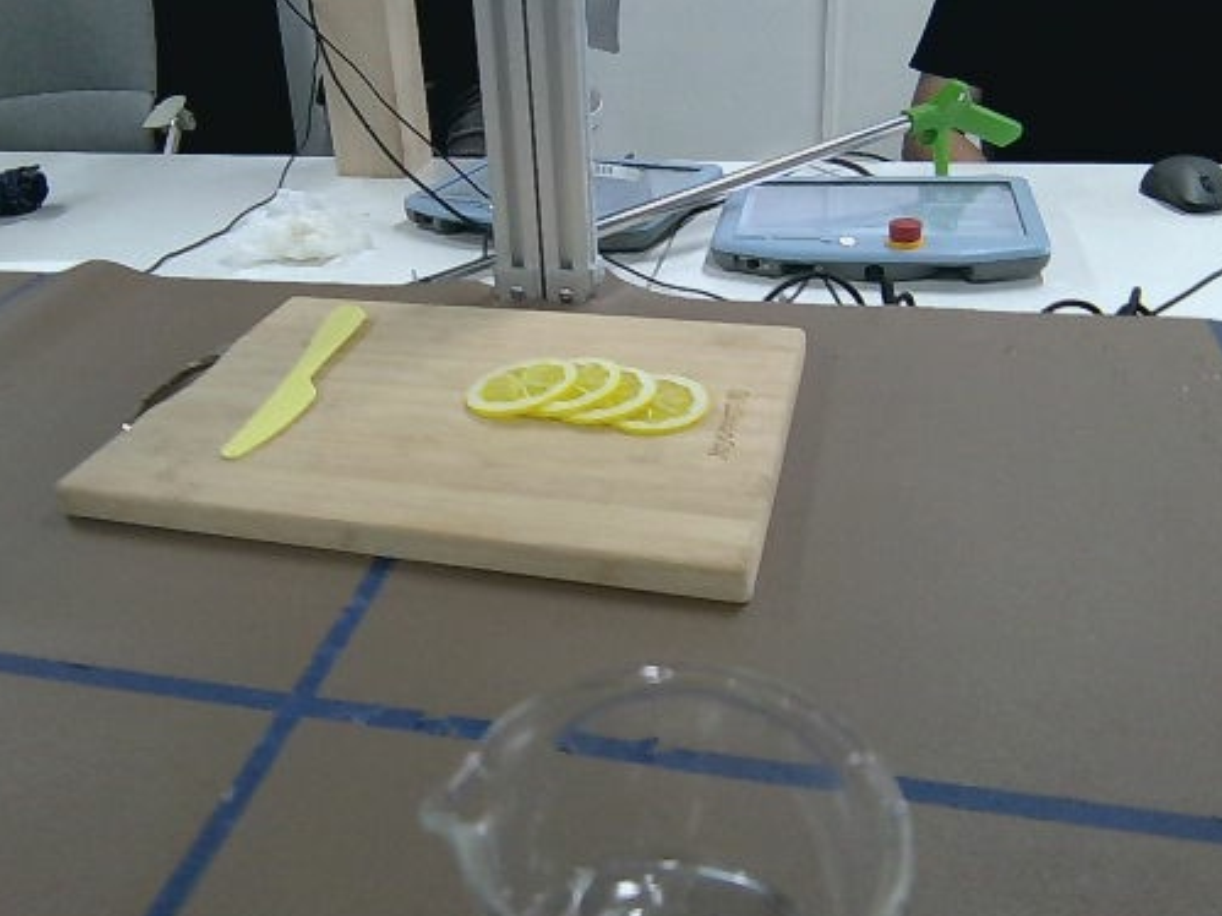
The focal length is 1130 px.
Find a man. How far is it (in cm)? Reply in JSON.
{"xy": [1139, 11], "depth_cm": 148.0}
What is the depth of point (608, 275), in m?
0.746
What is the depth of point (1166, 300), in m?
0.939
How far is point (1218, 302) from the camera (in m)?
0.927
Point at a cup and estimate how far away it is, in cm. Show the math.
Location: (650, 819)
Endpoints: (422, 819), (907, 819)
Apparent size = 907 - 422 = 485 px
True size ≈ 15.2 cm
Distance = focal length × true size / apparent size = 1130 × 15.2 / 485 = 35.4 cm
